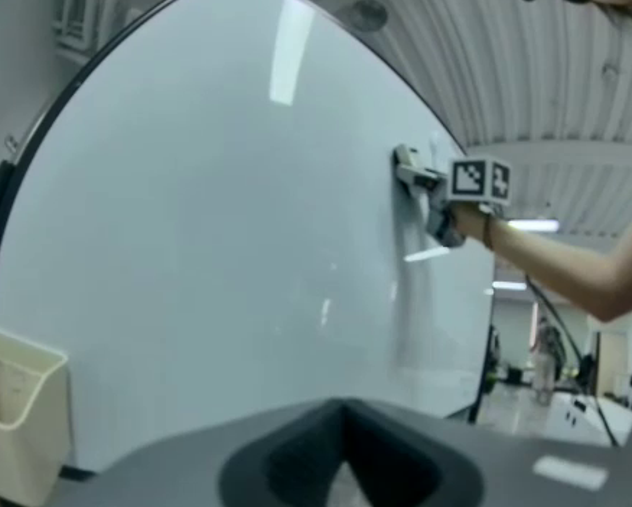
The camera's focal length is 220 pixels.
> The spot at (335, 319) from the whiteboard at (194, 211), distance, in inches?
9.0 inches.
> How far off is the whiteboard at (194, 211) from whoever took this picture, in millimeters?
234 millimeters.
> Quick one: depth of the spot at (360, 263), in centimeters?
34.1 centimeters.
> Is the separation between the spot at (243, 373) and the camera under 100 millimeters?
No.
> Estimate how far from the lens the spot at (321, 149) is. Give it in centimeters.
33.3 centimeters.
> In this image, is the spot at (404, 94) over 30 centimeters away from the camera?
Yes.
